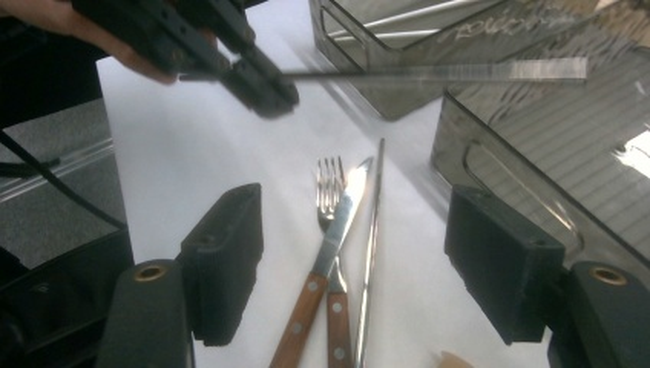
### How far is pixel (390, 193) beyond pixel (520, 235) as seen from the camera?
(a) 91.6 cm
(b) 19.2 cm
(c) 199.9 cm
(d) 42.0 cm
(b)

### How far is pixel (43, 189) beyond pixel (117, 78) as seen from the camera?
(a) 43.8 cm
(b) 71.4 cm
(c) 16.5 cm
(d) 26.9 cm
(b)

### From this vantage point, how far off is pixel (350, 22)?
(a) 27.2 cm
(b) 39.3 cm
(a)

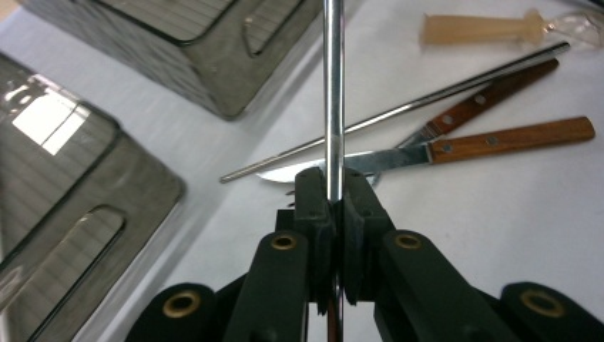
### How far is pixel (321, 49) beyond pixel (379, 301) as seen from the camera?
(a) 23.1 cm
(b) 16.3 cm
(b)

### From this vantage point, how far off is pixel (297, 251)?
(a) 6.9 cm
(b) 3.3 cm
(a)

